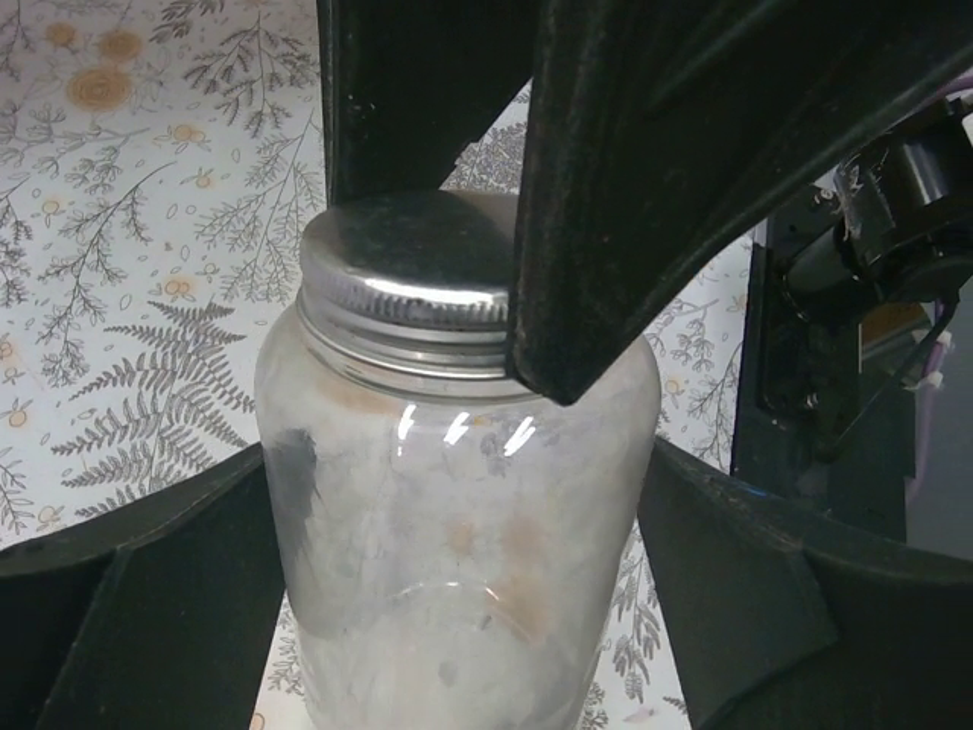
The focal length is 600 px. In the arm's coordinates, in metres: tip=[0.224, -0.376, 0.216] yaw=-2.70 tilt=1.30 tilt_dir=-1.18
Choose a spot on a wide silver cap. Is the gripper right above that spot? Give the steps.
Wide silver cap: at (409, 280)
Going straight down, the gripper lands at: (469, 442)
Gap right in the image ≈ -0.020 m
Gap up in the image ≈ -0.004 m
Image right, in the arm's axes = (cos(yaw), sin(yaw)) = (cos(-2.70), sin(-2.70)) = (-0.904, -0.427)
Image up, in the arm's axes = (-sin(yaw), cos(yaw)) = (0.427, -0.904)
Move = gap right × image right + gap up × image up = -0.020 × (-0.904, -0.427) + (-0.004) × (0.427, -0.904) = (0.016, 0.012) m
New position = tip + move = (0.224, -0.376) + (0.016, 0.012) = (0.240, -0.364) m
Length of the move = √(0.016² + 0.012²) = 0.02000 m
Lined up (within 0.02 m)? 0.02000 ≥ 0.02, so no
